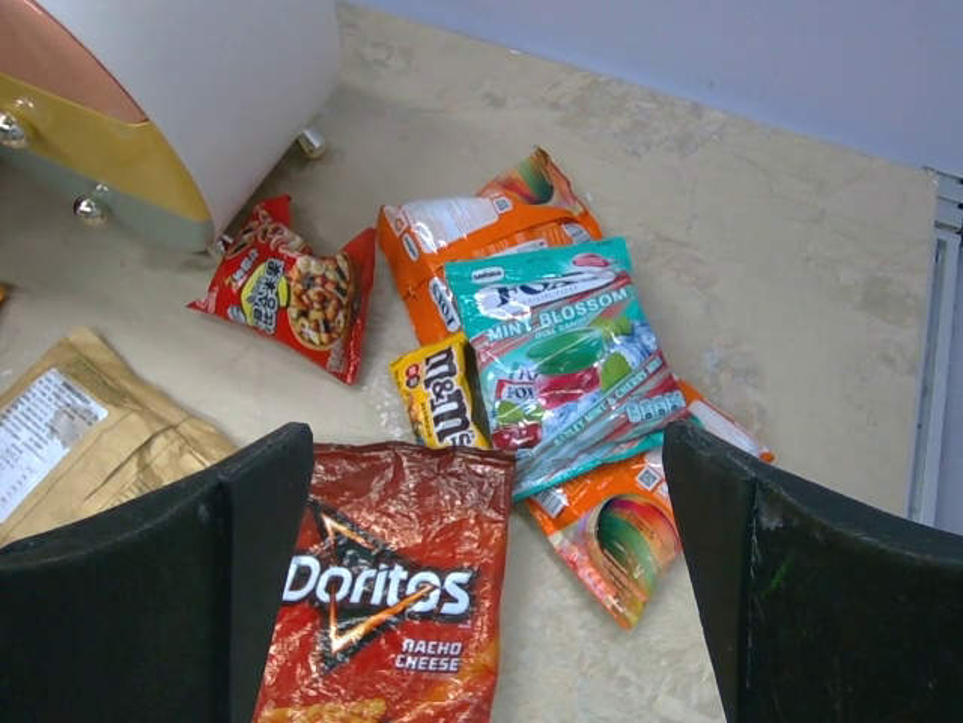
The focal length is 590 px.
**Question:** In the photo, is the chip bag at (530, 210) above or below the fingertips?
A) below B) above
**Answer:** B)

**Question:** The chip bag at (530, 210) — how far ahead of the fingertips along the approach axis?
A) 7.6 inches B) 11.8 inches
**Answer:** B)

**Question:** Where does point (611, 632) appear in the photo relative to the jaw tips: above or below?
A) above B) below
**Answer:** B)

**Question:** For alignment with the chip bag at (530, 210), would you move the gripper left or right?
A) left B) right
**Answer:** B)

